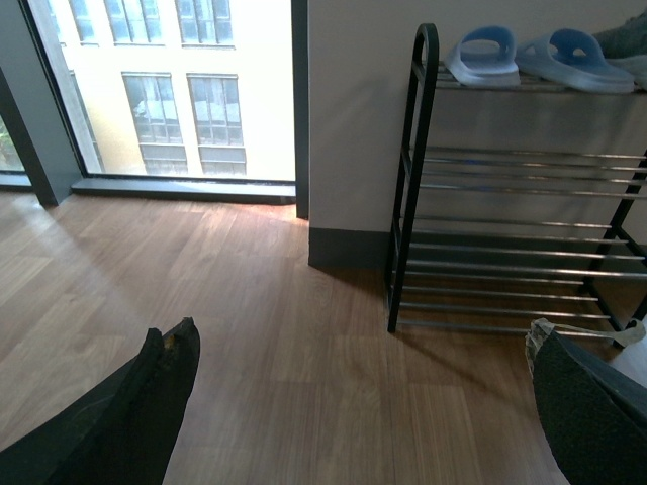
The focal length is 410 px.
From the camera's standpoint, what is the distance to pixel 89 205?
122.2 centimetres

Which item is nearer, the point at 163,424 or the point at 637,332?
the point at 163,424

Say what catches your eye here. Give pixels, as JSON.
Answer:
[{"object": "shoe rack", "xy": [505, 244]}]

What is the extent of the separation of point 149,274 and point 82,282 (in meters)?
0.15

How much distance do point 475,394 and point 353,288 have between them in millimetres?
334

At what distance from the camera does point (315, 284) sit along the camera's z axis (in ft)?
3.02

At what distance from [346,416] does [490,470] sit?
225mm

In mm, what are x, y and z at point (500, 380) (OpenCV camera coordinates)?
(314, 234, 708)

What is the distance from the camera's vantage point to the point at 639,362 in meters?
0.74

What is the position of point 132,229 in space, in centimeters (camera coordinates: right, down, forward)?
(-52.3, -5.0, 110.7)

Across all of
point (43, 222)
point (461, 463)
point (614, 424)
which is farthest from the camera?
point (43, 222)

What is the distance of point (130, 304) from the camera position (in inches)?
34.35

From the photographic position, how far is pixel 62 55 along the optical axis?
46.39 inches

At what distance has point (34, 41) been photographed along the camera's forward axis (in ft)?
3.67

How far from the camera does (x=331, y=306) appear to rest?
33.83 inches

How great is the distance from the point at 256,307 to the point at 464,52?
60.6cm

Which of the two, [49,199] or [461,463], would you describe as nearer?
[461,463]

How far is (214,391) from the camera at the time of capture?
0.69m
